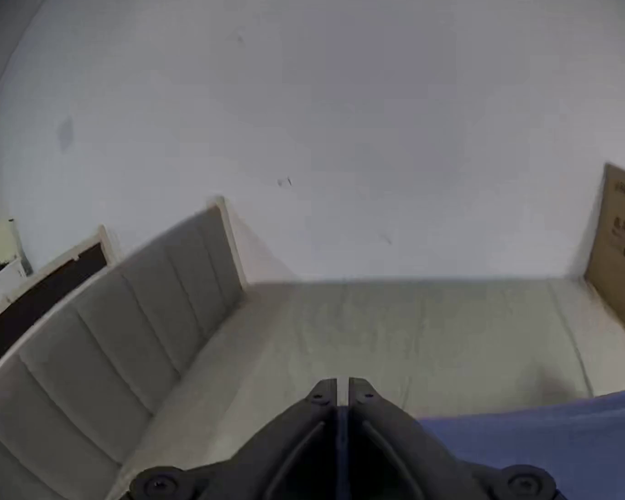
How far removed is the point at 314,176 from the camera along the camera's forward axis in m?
0.862

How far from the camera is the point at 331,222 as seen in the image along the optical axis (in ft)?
2.997

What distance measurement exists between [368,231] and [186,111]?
2.755 ft

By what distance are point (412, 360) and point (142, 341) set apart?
2.234 ft

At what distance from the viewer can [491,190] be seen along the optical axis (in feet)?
2.371

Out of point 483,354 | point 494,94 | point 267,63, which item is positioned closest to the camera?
point 483,354

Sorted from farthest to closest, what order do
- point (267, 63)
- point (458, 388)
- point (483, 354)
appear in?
point (267, 63) → point (483, 354) → point (458, 388)

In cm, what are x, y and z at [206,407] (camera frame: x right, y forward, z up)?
(-27.4, 53.5, -38.1)

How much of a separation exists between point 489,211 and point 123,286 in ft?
3.616

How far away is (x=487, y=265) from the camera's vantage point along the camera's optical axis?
0.821 meters

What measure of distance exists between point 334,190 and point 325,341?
1.613 feet

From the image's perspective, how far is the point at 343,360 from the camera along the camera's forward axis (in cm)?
62.1

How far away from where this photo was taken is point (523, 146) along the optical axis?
2.064 feet

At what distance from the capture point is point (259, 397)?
0.548m

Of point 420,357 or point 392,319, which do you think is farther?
point 392,319

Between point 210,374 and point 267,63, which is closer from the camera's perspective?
point 210,374

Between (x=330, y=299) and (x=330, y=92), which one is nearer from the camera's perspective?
(x=330, y=92)

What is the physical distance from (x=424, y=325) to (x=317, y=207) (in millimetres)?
527

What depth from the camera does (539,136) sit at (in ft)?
1.945

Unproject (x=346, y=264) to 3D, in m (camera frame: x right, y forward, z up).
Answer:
(0.128, 0.964, -0.055)

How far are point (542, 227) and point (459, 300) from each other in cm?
45.4

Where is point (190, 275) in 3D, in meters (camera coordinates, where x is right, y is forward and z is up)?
(-0.378, 0.752, -0.073)

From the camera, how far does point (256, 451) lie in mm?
58
